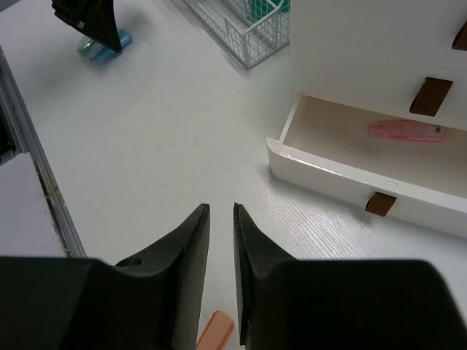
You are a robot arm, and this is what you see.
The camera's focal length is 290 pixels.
Prompt: Which one's closer to the fingers, the open bottom drawer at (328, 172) or the pink marker?
Response: the open bottom drawer

